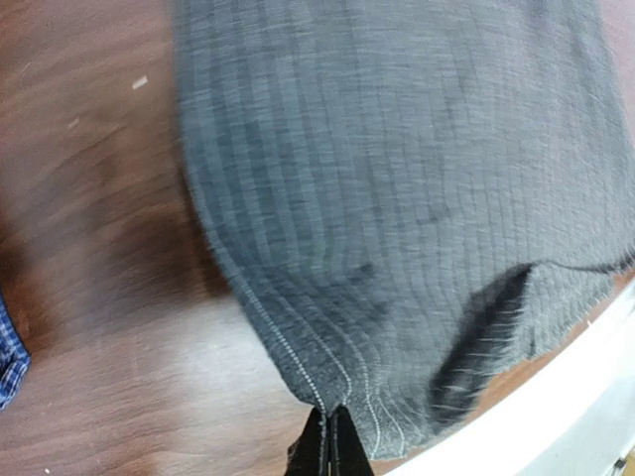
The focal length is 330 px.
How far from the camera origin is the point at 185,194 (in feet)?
0.475

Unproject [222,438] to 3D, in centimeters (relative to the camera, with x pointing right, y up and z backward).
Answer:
(-6.0, -11.1, -16.7)

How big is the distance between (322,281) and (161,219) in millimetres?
83

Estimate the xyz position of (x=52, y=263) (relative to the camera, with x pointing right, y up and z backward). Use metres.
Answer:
(-0.136, -0.008, -0.127)

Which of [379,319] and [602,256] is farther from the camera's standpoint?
[602,256]

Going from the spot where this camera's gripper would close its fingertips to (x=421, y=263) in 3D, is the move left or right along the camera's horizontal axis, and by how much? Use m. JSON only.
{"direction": "right", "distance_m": 0.052}

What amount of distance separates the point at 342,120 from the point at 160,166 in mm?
90

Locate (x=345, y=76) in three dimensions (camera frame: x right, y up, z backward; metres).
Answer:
(0.010, 0.086, -0.153)

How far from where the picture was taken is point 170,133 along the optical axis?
0.138 m

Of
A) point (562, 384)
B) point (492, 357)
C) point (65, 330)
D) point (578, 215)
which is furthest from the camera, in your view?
point (562, 384)

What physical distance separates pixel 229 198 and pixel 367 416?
0.484ft

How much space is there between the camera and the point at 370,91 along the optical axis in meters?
0.157

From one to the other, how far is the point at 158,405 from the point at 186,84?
16.6cm

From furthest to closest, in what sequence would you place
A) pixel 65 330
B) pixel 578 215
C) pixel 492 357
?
1. pixel 578 215
2. pixel 492 357
3. pixel 65 330

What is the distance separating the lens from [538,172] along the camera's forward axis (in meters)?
0.205

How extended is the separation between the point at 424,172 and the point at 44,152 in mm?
198

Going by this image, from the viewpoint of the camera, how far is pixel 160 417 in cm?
15.4

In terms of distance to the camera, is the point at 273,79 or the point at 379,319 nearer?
the point at 273,79

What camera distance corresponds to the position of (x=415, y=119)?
0.546 feet

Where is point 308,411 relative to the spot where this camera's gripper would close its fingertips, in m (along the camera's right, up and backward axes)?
(-0.011, -0.043, -0.087)

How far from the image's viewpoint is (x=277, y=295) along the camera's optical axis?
5.90 inches

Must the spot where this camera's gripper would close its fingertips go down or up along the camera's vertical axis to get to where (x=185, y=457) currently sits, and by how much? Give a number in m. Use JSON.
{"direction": "down", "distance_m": 0.073}

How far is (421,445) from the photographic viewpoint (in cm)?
20.9

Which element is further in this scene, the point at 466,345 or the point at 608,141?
the point at 608,141

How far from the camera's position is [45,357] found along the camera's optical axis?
0.130 metres

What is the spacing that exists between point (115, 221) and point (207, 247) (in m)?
0.048

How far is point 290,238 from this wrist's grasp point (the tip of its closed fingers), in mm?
87
